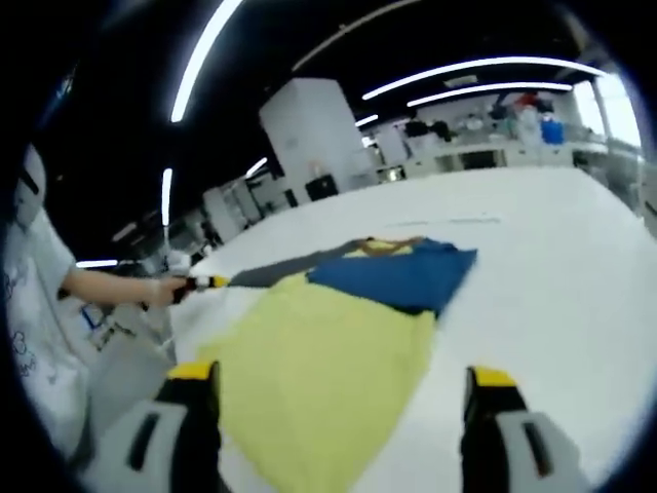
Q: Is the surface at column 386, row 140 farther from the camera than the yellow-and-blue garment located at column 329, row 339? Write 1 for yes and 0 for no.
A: 1
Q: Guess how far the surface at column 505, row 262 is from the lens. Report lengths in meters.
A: 0.245 m
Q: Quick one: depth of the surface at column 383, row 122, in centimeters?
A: 505.4 cm
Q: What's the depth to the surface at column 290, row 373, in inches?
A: 9.1 in
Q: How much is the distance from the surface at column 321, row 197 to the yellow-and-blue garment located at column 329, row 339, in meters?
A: 2.755 m
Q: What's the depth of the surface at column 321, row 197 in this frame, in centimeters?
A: 281.7 cm
